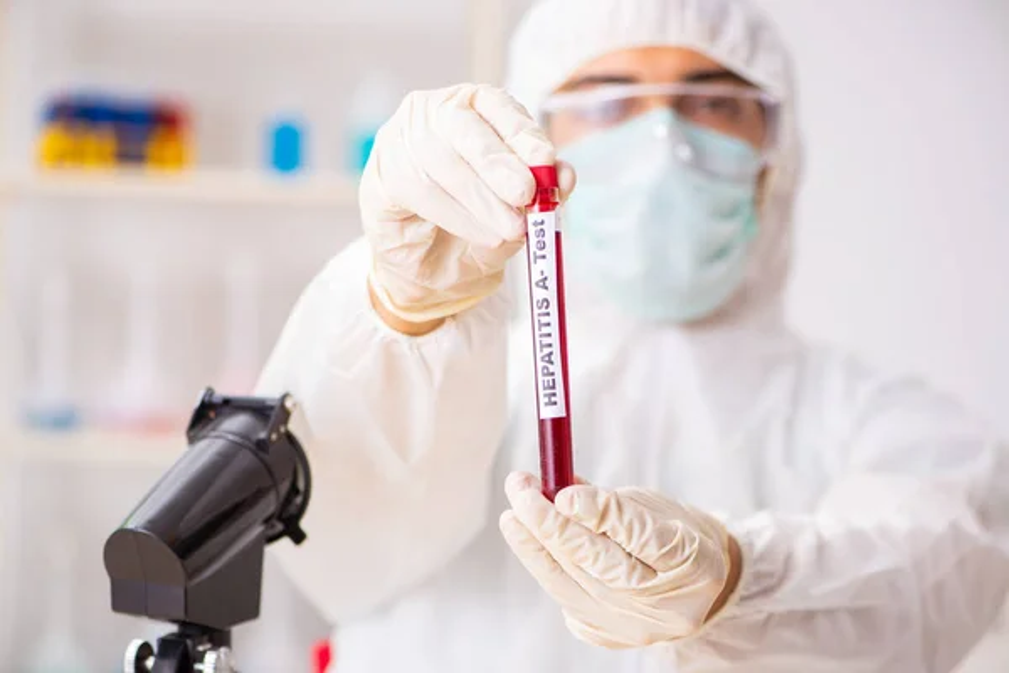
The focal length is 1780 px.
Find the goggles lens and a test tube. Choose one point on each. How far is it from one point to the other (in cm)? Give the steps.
Goggles lens: at (685, 106), depth ≈ 112.9 cm
Test tube: at (550, 335), depth ≈ 83.4 cm
Difference in the image plane ≈ 17.2 cm
Depth difference = 112.9 - 83.4 = 29.5 cm
Straight-line distance = sqrt(difference in the image plane^2 + depth difference^2) = sqrt(17.2^2 + 29.5^2) = 34.1 cm
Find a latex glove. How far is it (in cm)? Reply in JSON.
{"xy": [448, 197], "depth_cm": 87.2}
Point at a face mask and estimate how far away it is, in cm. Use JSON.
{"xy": [661, 216], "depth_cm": 112.2}
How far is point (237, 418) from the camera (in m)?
0.918
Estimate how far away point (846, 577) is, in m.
0.979
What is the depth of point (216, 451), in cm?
89.3
